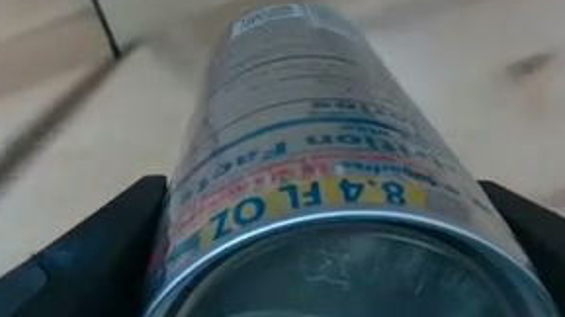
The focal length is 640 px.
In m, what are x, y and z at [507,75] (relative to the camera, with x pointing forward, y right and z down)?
(0.276, 0.097, -0.037)

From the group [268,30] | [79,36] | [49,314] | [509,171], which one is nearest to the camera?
[49,314]

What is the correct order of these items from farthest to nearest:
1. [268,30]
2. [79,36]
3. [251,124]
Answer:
[79,36] → [268,30] → [251,124]

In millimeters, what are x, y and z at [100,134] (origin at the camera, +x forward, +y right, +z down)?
(273, -79, -11)

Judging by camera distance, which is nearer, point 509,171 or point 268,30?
point 268,30

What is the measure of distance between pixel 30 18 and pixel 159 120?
6.8cm

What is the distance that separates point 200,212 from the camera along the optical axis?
0.247 feet

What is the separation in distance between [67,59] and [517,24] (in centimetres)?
19.1

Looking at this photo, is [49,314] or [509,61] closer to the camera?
[49,314]

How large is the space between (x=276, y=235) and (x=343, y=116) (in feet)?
0.084

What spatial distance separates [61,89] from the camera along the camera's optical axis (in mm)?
265

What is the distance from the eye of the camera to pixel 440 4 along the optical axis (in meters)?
0.262

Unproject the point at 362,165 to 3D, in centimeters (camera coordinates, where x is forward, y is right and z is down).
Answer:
(7.5, 0.9, 0.1)

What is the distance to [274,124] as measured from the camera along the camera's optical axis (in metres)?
0.088

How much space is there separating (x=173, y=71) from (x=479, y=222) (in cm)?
20.9

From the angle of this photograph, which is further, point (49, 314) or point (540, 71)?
point (540, 71)

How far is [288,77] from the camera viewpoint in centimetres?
10.6

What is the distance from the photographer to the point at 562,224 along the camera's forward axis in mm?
90

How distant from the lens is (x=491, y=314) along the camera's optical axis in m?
0.073

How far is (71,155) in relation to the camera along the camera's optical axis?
0.276 m

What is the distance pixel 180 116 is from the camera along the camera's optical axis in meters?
0.272
